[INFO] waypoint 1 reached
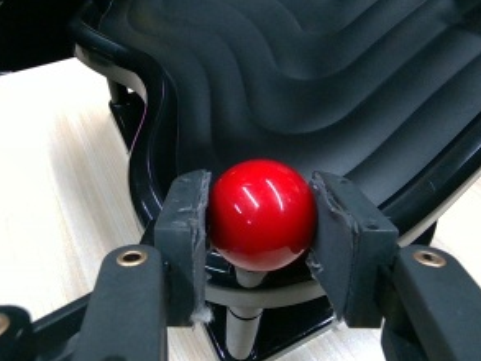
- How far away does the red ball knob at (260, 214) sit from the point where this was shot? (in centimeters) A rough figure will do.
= 8
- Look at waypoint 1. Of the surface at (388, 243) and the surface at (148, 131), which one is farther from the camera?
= surface at (148, 131)
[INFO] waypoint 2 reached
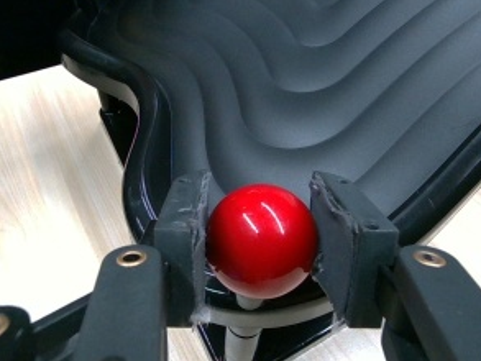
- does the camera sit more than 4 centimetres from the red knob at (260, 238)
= yes
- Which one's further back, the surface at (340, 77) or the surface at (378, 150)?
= surface at (340, 77)
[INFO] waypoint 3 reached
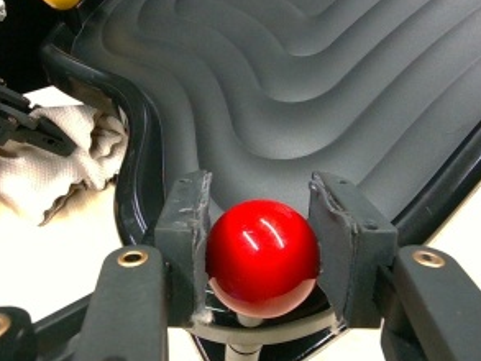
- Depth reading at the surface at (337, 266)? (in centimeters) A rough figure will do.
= 8
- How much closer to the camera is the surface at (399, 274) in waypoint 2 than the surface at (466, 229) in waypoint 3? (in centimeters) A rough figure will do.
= 21
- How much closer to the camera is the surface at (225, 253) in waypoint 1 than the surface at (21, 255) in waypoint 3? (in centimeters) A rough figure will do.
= 16
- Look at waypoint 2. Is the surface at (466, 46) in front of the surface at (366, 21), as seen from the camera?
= yes
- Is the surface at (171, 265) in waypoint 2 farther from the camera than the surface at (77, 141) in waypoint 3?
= no
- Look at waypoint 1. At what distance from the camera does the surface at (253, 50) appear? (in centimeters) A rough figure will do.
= 18
